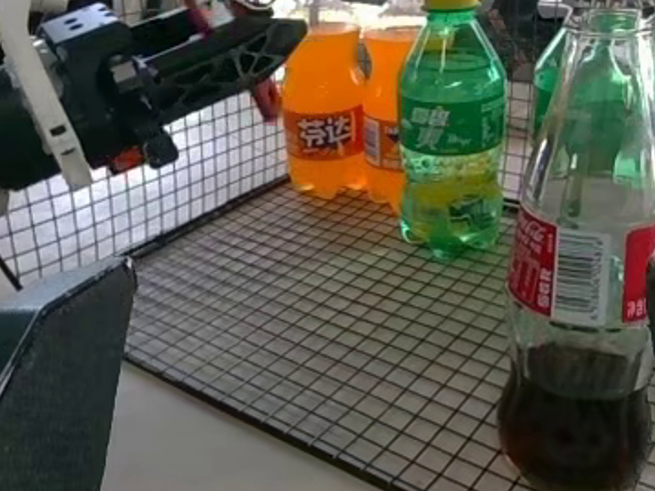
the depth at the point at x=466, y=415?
31.4 cm
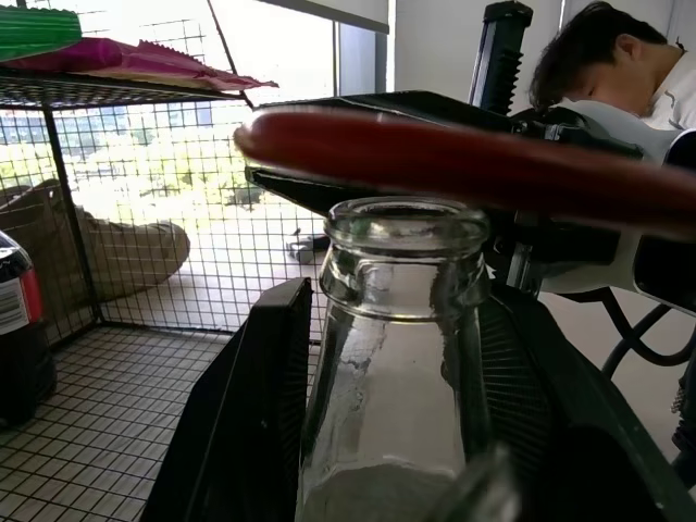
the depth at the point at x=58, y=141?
36.8 cm
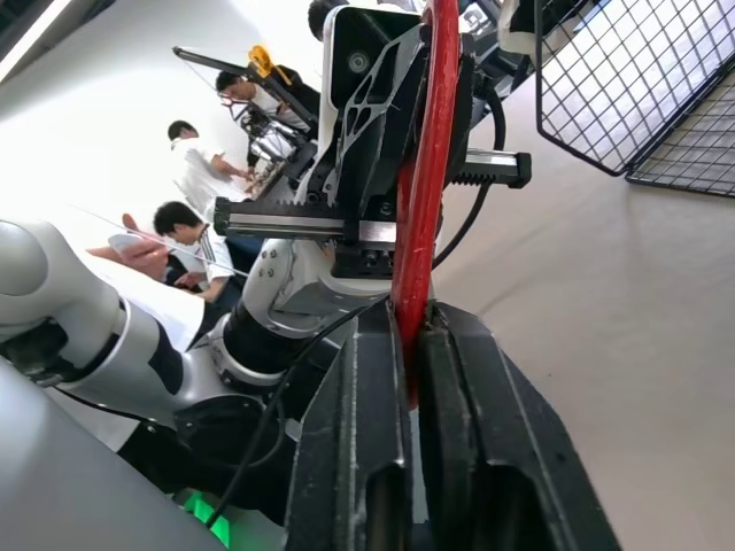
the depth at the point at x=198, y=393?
31.9 cm
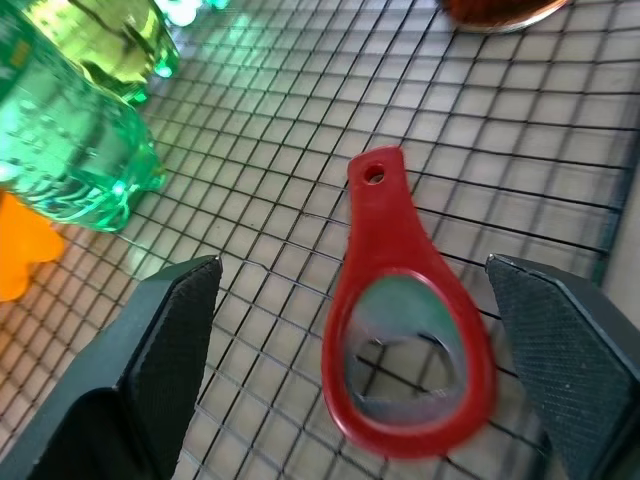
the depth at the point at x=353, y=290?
15.4 cm
